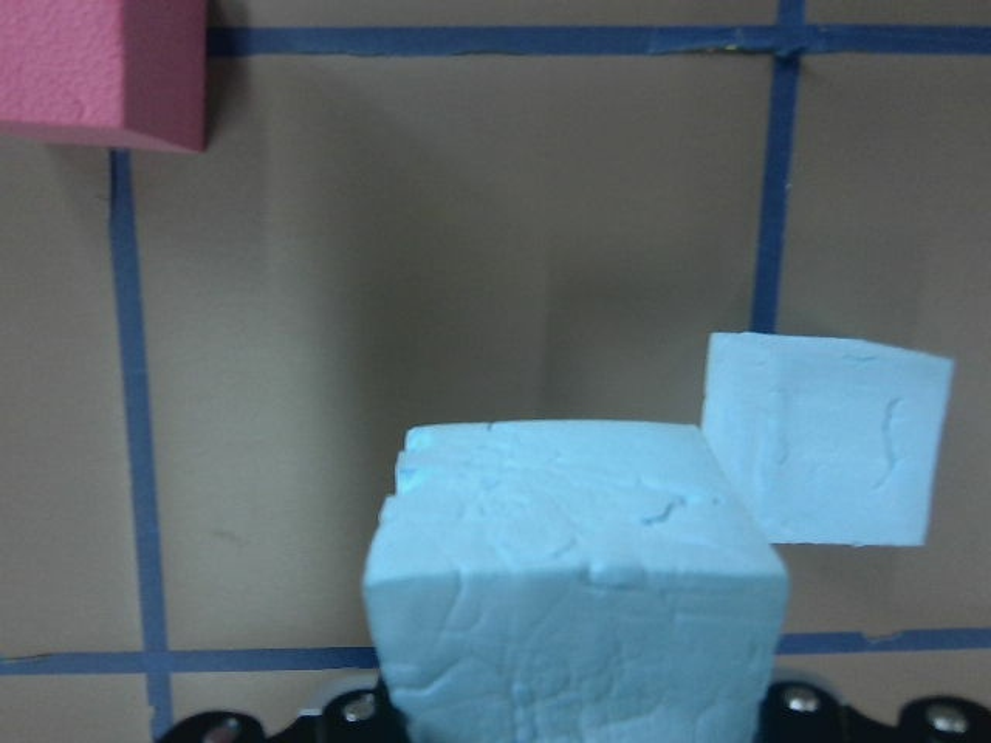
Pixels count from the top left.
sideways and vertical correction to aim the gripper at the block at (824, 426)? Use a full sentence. In the plane perpendicular to the gripper's axis, the tool must move to align with the block at (824, 426) by 0.087 meters to the right and 0.034 meters up.
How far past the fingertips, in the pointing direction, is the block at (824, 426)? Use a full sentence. The block at (824, 426) lies ahead of the gripper tips, along the gripper axis, by 0.067 meters.
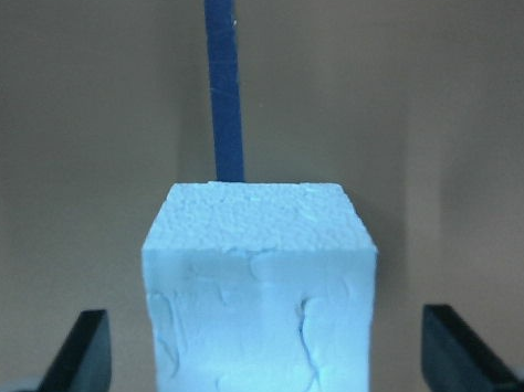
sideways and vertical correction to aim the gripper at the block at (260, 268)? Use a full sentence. In the plane perpendicular to the gripper's axis, the tool must move to align with the block at (260, 268) by 0.003 meters to the left and 0.028 meters up.
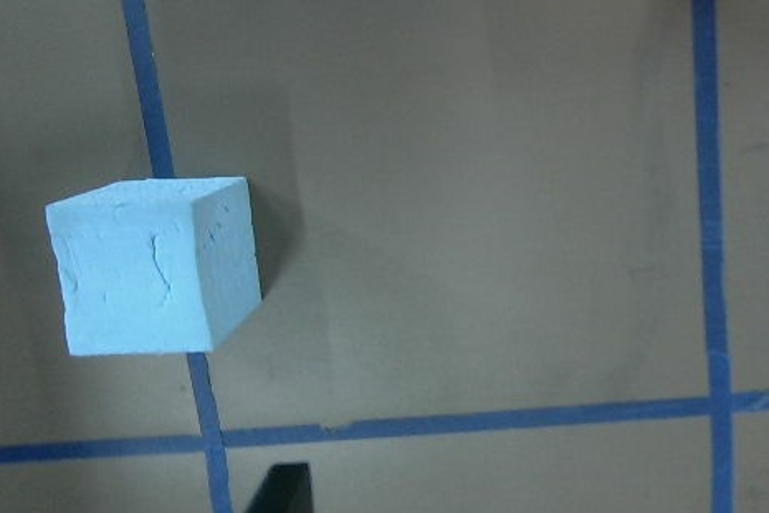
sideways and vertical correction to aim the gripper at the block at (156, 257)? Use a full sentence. In the plane perpendicular to the gripper's axis, the tool must move to align with the block at (156, 257) by 0.137 meters to the left and 0.020 meters up.
